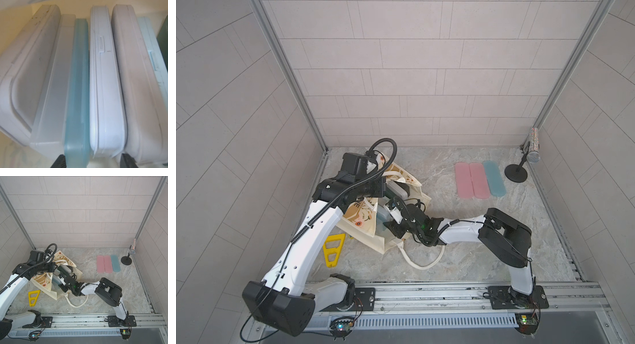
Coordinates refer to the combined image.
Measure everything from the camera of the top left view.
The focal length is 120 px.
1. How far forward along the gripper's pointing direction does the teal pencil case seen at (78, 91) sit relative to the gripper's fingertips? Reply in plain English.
In the gripper's forward direction, the gap from the tips to the teal pencil case seen at (78, 91) measures 3.4 centimeters.
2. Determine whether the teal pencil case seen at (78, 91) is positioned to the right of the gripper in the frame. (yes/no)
no
